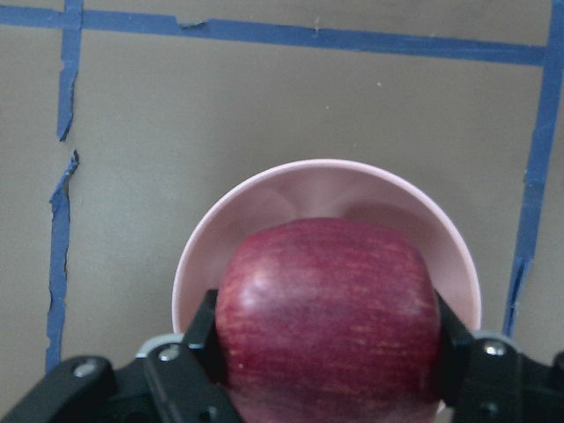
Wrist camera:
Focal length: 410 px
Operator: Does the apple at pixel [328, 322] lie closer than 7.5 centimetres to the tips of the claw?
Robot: yes
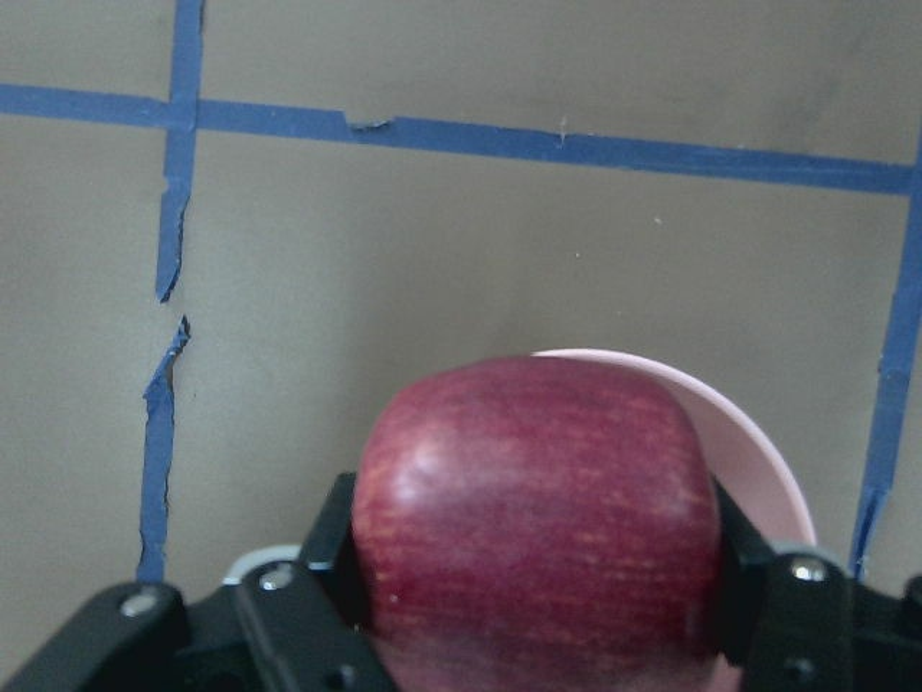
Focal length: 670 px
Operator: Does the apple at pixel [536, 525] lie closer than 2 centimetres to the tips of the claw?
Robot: no
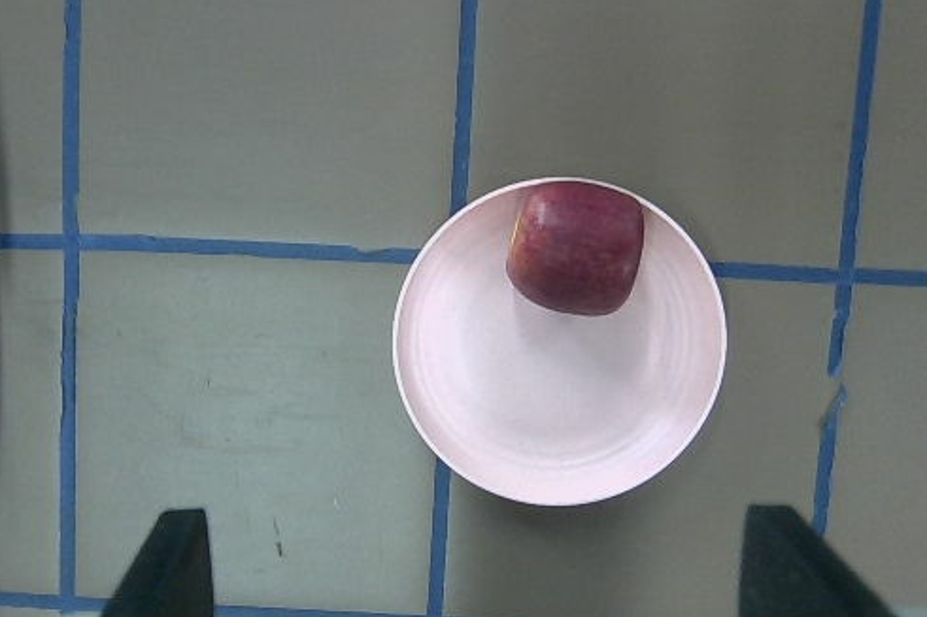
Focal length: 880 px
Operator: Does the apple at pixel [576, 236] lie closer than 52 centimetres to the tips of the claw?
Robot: yes
